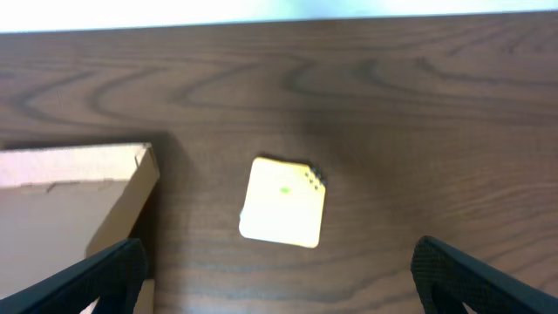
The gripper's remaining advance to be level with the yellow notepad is 181mm.
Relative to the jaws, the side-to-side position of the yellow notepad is 8mm to the right.
